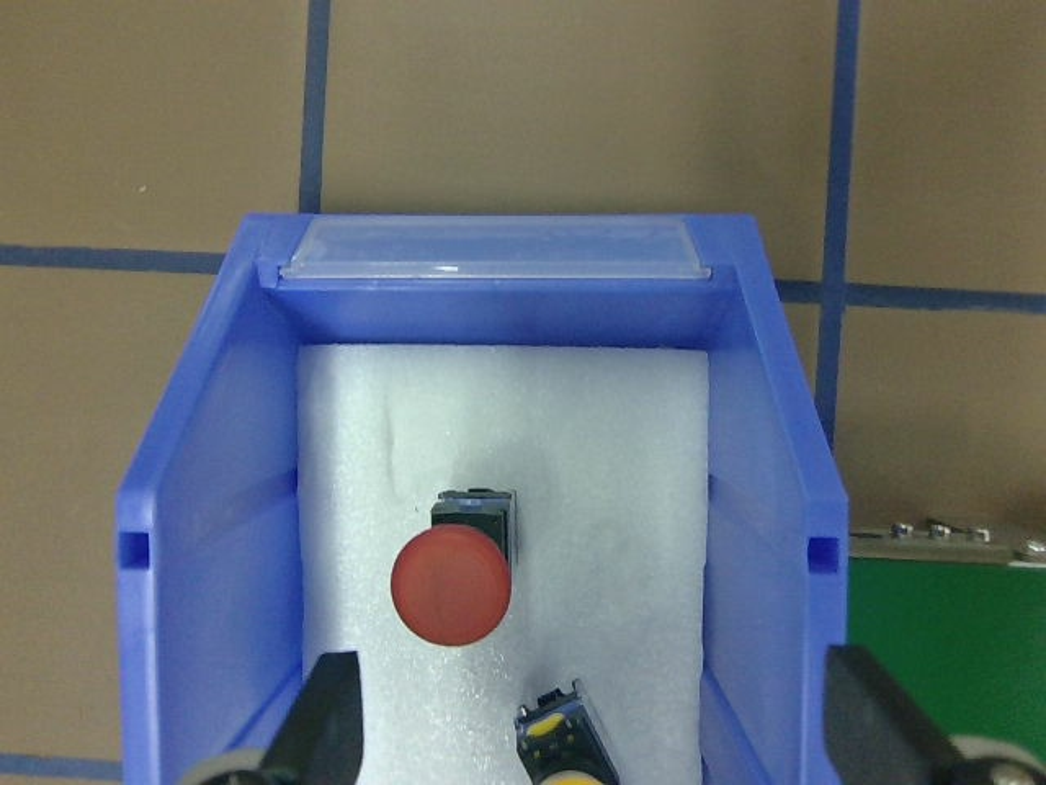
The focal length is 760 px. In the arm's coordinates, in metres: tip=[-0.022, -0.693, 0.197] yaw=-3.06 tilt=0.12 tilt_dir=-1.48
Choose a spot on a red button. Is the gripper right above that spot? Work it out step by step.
Red button: pixel (451, 581)
Spot straight below the gripper: (561, 536)
Offset right in the image ≈ -0.037 m
Offset up in the image ≈ 0.000 m
Image right, in the arm's axes = (cos(yaw), sin(yaw)) = (cos(-3.06), sin(-3.06)) = (-0.997, -0.082)
Image up, in the arm's axes = (-sin(yaw), cos(yaw)) = (0.082, -0.997)
Move = offset right × image right + offset up × image up = -0.037 × (-0.997, -0.082) + 0.000 × (0.082, -0.997) = (0.037, 0.003) m
Goal = tip + move = (-0.022, -0.693) + (0.037, 0.003) = (0.015, -0.690) m
Length of the move = √(0.037² + 0.003²) = 0.037 m
Lined up (within 0.02 m)? 0.037 ≥ 0.02, so no
